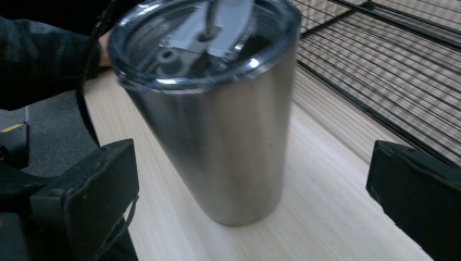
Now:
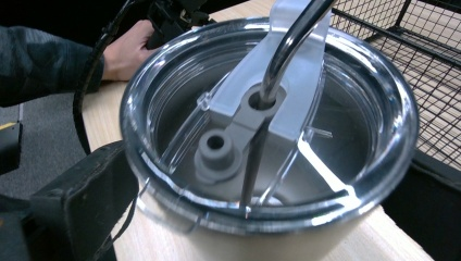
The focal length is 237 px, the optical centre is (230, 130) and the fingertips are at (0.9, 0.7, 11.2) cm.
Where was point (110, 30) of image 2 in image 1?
[104, 18]
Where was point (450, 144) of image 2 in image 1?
[417, 103]
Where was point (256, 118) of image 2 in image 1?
[200, 46]
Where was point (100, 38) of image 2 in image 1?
[95, 26]
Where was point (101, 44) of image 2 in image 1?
[97, 31]
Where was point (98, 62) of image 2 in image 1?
[95, 49]
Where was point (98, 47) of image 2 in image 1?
[94, 34]
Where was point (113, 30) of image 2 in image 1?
[107, 18]
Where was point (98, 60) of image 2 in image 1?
[95, 47]
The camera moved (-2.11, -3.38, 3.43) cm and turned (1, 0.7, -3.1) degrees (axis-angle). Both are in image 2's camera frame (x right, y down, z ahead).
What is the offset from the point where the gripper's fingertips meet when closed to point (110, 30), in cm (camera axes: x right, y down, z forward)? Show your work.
In image 1: (104, 18)
Lens distortion: small, but the parallax is too slight for a reliable depth
Depth ≈ 28.1 cm
Right of the camera = (x − centre x) × depth / focal length = (110 − 230) × 28.1 / 237 = -14.2 cm
Down from the camera = (y − centre y) × depth / focal length = (30 − 130) × 28.1 / 237 = -11.9 cm
Offset = (right, down, depth) − fingertips = (-14.2, -11.9, 28.1) − (0.9, 0.7, 11.2) = (-15.1, -12.6, 16.9) cm
Between the fingers? no
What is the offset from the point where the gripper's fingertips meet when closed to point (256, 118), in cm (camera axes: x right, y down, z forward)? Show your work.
In image 1: (200, 46)
Lens distortion: small
With the camera's turn undone = (200, 46) rotated by (-1, -0.7, 3.1) degrees = (202, 49)
Shift in y = 49 − 118 = -69 px
Pixels from centre = 49 − 130 = -81 px
Depth = (focal length × move down − pixels from centre × move ahead) / shift = (237 × (-3.38) − (-81) × 3.43) / (-69) = (-801.06 − (-277.83)) / (-69) = -523.23 / (-69) = 7.6 cm
Right of the camera = (x − centre x) × depth / focal length = (256 − 230) × 7.6 / 237 = 0.8 cm
Down from the camera = (y − centre y) × depth / focal length = (118 − 130) × 7.6 / 237 = -0.4 cm
Offset = (right, down, depth) − fingertips = (0.8, -0.4, 7.6) − (0.9, 0.7, 11.2) = (-0.1, -1.1, -3.6) cm
Between the fingers? no
